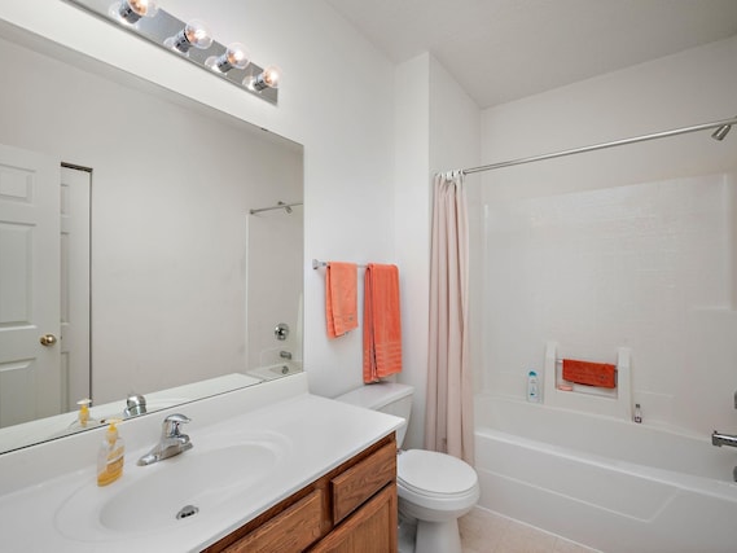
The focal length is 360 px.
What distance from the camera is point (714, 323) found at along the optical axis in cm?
194

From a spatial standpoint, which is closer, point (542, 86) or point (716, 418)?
point (716, 418)

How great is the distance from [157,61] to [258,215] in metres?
0.58

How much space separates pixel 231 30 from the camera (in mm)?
1382

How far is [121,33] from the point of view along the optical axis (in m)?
1.11

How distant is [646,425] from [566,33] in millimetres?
2341

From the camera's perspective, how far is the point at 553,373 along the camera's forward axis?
7.84 feet

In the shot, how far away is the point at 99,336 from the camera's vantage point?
3.51 feet

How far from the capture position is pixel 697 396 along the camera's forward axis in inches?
77.6

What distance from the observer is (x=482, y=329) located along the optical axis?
8.97ft

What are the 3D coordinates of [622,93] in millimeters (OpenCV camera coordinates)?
(1677, -1205, 2263)

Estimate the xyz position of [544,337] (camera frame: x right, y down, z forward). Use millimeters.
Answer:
(1266, 436, 2487)

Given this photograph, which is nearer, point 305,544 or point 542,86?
point 305,544

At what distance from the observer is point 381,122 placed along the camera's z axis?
217 cm

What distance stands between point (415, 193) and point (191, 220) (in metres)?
1.33

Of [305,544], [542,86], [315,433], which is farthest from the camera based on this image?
[542,86]

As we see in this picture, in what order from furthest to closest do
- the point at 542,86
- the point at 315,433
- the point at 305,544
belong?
the point at 542,86
the point at 315,433
the point at 305,544

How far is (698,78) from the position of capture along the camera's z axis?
2.03 m

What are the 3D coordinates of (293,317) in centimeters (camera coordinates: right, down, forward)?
(-34, 19, 162)

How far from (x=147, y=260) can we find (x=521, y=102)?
8.88 feet

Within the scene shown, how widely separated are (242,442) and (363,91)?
1.85m

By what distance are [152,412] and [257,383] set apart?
1.23 ft
